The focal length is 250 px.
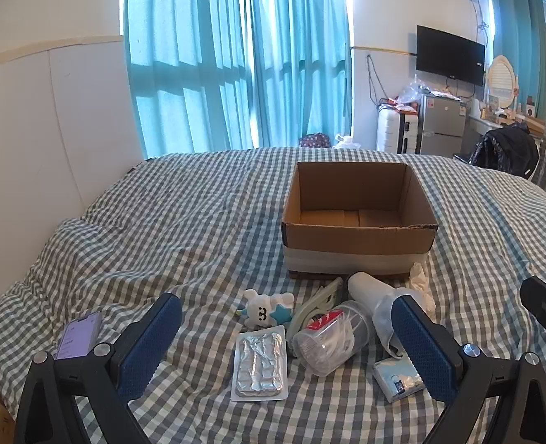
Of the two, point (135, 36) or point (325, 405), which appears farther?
point (135, 36)

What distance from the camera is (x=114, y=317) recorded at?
0.314 metres

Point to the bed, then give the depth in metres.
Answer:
(171, 230), 0.499 metres

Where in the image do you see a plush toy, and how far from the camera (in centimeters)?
(260, 309), 31.5 centimeters

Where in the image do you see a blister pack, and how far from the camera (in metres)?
(259, 362), 0.266 metres

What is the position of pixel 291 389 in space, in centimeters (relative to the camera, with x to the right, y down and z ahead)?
(1.8, 18.5, 23.7)

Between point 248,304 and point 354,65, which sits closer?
point 248,304

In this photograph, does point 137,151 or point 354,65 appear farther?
point 354,65

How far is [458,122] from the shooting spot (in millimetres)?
1529

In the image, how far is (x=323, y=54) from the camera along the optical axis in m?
1.928

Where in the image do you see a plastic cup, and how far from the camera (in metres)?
[331,337], 0.252 metres

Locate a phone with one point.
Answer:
[78, 335]

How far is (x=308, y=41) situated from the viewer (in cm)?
188.0

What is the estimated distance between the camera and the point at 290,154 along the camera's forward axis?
727 mm

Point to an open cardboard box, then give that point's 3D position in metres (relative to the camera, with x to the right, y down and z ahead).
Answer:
[358,209], at (0.176, -0.025, 0.503)

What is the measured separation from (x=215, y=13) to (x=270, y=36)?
0.826 m

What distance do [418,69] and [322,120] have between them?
1.075 metres

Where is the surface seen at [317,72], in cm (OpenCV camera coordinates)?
(39.5, -138.7, 205.0)

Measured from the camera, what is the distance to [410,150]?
5.666 ft

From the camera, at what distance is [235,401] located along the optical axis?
23.4 centimetres

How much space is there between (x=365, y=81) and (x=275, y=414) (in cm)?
235.5

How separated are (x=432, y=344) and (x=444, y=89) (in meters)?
2.518

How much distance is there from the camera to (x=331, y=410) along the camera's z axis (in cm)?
20.6
